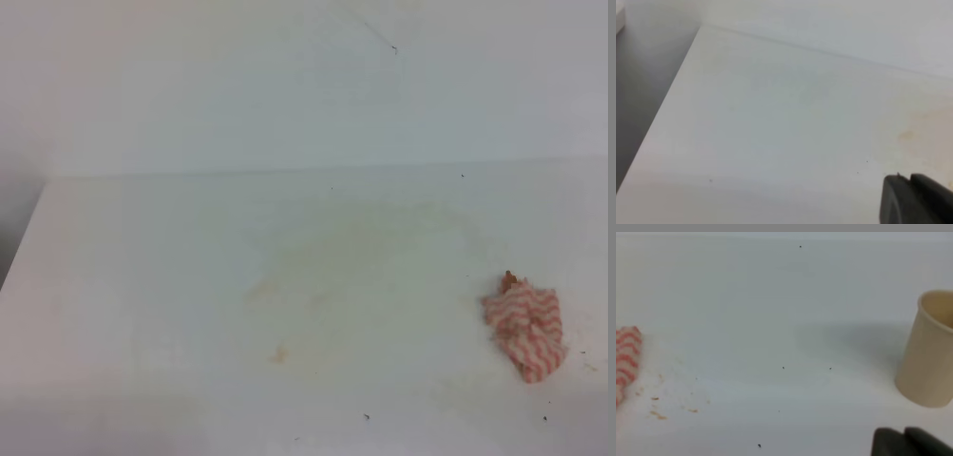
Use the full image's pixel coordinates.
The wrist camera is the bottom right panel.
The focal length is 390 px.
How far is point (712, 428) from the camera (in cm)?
31.3
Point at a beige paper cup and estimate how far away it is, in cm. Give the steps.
Pixel: (930, 350)
Opposite edges: (924, 294), (924, 406)
Size in the image = 406 - 294 = 112 px
Physical size ~ 10.4 cm
Depth = focal length * physical size / size in the image = 390 * 10.4 / 112 = 36.2 cm
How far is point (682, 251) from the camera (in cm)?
53.0
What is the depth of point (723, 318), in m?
0.428
